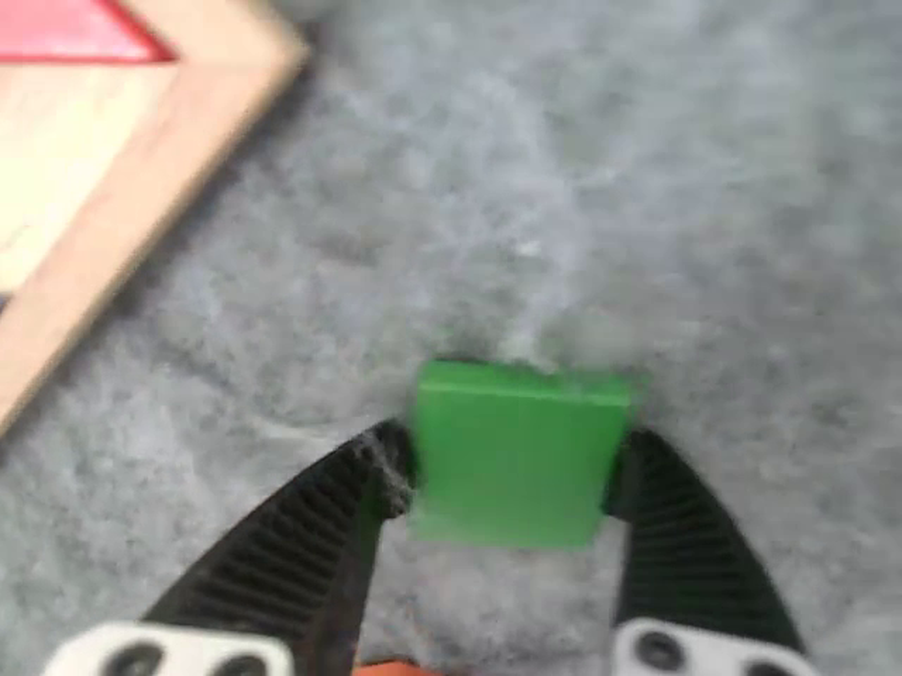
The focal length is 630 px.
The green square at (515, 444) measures 3 cm across.
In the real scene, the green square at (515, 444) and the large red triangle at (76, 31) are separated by 9 cm, point to point.
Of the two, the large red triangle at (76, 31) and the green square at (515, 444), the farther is the green square.
